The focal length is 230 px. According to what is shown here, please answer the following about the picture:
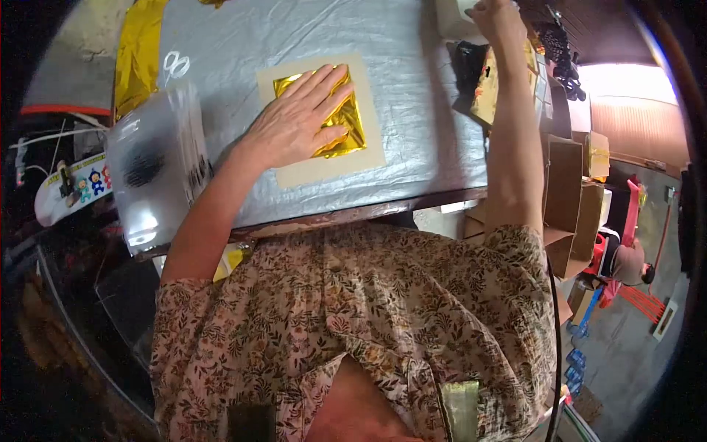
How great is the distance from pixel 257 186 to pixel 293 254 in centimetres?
11.5

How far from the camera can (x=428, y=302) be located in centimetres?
22.4

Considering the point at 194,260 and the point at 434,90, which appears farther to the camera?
the point at 434,90

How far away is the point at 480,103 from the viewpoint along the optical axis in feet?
0.972

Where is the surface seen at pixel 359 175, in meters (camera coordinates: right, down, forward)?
(0.017, -0.067, 0.339)

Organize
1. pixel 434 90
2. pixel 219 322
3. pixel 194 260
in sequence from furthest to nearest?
1. pixel 434 90
2. pixel 194 260
3. pixel 219 322

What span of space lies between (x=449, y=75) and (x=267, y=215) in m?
0.387

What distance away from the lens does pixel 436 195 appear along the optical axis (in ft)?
1.160

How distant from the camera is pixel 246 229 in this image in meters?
0.318

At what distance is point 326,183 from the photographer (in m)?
0.334

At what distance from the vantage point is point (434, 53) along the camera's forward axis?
298 millimetres

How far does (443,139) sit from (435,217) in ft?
2.857

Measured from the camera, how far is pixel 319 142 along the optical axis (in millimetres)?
298

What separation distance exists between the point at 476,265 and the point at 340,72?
324 millimetres

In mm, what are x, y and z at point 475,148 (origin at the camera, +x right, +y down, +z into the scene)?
(229, -129, 349)

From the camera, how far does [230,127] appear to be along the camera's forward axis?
0.290 m

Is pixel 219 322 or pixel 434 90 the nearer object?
pixel 219 322

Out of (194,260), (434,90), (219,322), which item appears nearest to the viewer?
(219,322)

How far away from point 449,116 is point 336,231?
0.279m

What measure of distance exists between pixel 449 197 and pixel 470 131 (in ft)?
0.427

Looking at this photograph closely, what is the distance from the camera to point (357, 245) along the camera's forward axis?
361 millimetres

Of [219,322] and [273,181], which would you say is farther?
[273,181]

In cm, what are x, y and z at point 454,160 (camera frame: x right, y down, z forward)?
(18.0, -10.3, 34.9)
